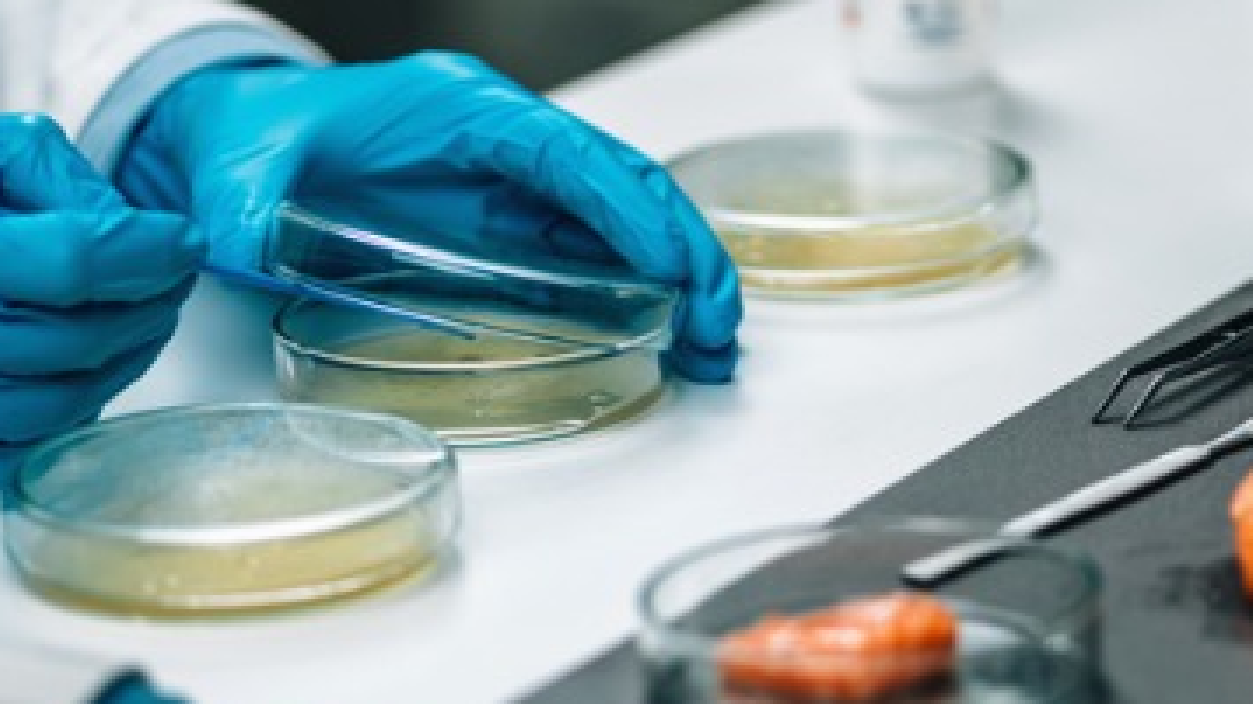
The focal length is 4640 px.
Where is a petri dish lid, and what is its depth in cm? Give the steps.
Location: (229, 506)
Opposite edges: (8, 520), (456, 492)
Apparent size = √((456 − 8)² + (520 − 492)²) = 449 px
Physical size ≈ 9.7 cm
Depth = focal length × physical size / apparent size = 4640 × 9.7 / 449 = 100.2 cm
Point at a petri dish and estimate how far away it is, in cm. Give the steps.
Location: (866, 677)
Opposite edges: (635, 639), (1097, 635)
Apparent size = √((1097 − 635)² + (639 − 635)²) = 462 px
Physical size ≈ 9.0 cm
Depth = focal length × physical size / apparent size = 4640 × 9.0 / 462 = 90.4 cm
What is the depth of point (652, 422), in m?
1.10
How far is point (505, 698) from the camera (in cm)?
93.7
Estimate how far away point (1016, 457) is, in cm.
104.3
